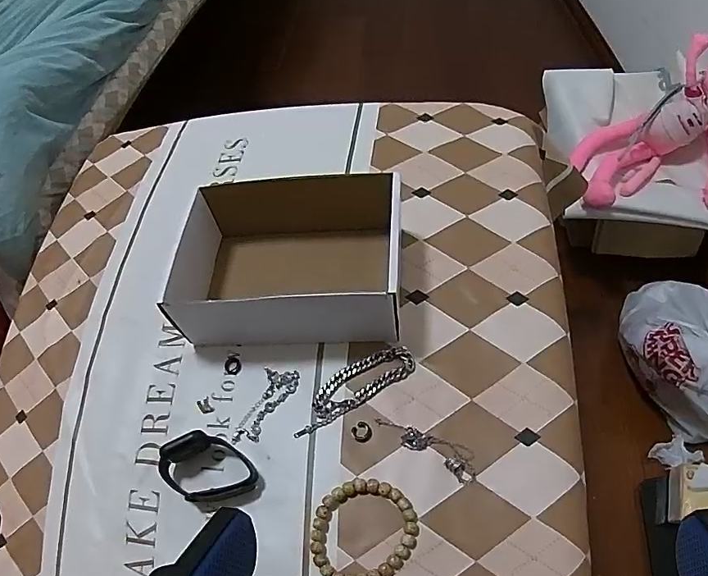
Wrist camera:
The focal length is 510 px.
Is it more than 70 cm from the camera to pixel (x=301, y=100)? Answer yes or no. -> yes
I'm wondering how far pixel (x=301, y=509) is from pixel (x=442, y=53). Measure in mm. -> The straight-line distance between pixel (x=442, y=53) and pixel (x=301, y=509) is 1430 mm.
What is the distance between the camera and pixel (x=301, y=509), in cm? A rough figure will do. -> Pixel (x=301, y=509) lies at roughly 33 cm from the camera.
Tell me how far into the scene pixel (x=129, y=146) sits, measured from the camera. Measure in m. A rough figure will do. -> Measured from the camera, pixel (x=129, y=146) is 0.60 m away.
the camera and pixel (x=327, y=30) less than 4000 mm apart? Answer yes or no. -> yes
